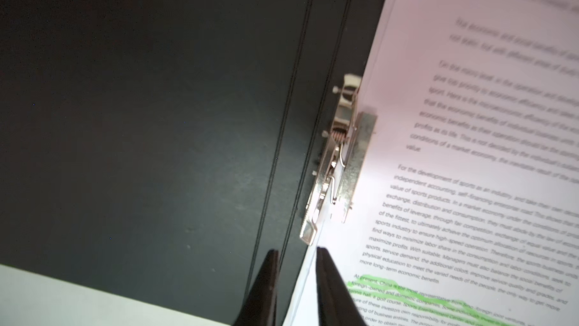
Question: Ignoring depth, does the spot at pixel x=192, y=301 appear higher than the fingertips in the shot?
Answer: No.

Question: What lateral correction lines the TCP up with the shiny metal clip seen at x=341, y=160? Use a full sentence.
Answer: Seen from the wrist camera, the shiny metal clip seen at x=341, y=160 is offset from the fingertips by 1.2 in to the right.

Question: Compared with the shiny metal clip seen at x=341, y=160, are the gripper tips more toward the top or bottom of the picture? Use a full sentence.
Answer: The gripper tips are nearer the bottom of the picture than the shiny metal clip seen at x=341, y=160.

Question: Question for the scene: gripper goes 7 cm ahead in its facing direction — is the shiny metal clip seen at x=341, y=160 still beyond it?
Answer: No

